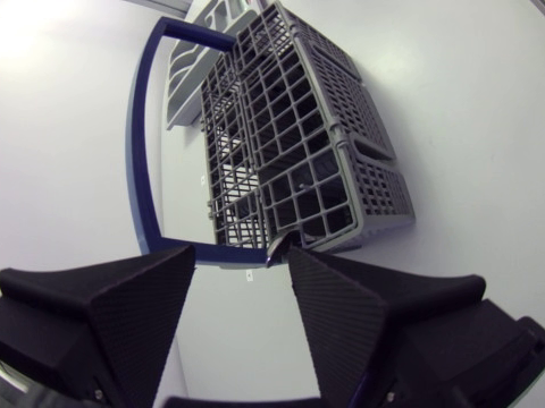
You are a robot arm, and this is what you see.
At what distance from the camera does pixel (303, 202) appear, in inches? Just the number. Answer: 6.4
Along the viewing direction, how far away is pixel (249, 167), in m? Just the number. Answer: 0.202
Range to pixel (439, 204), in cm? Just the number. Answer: 19.5
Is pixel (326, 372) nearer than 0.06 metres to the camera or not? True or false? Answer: False.
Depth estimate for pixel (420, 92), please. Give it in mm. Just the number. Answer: 205
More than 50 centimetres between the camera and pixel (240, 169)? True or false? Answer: False.
